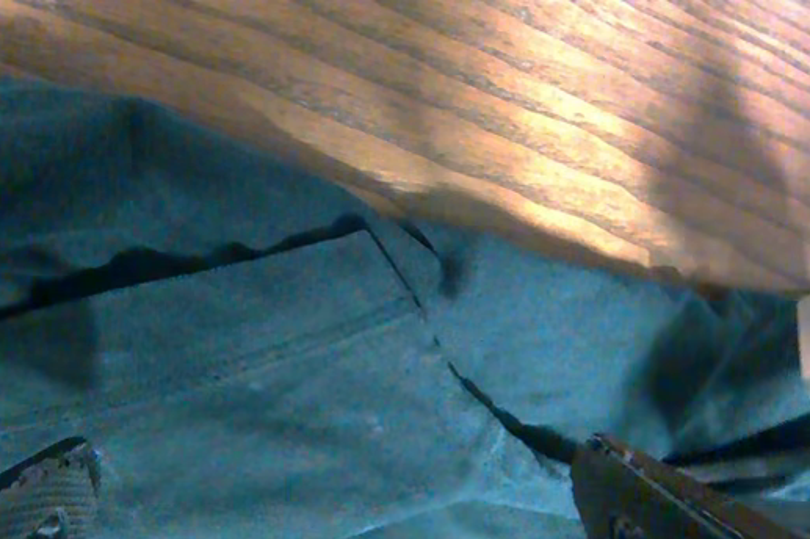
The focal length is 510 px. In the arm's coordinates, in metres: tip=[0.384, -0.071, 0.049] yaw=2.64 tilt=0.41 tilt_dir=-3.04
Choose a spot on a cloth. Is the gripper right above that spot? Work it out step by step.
Cloth: at (314, 361)
Going straight down, the gripper lands at: (282, 378)
Error right in the image: about 0.008 m
Error up in the image: about 0.004 m
Image right, in the arm's axes = (cos(yaw), sin(yaw)) = (cos(2.64), sin(2.64)) = (-0.877, 0.481)
Image up, in the arm's axes = (-sin(yaw), cos(yaw)) = (-0.481, -0.877)
Move = error right * image right + error up * image up = 0.008 * (-0.877, 0.481) + 0.004 * (-0.481, -0.877) = (-0.009, 0.000) m
Target = tip + move = (0.384, -0.071) + (-0.009, 0.000) = (0.375, -0.071) m
Distance to move = sqrt((-0.009)^2 + 0.000^2) = 0.009 m
Lined up (within 0.02 m)? 0.009 < 0.02, so yes
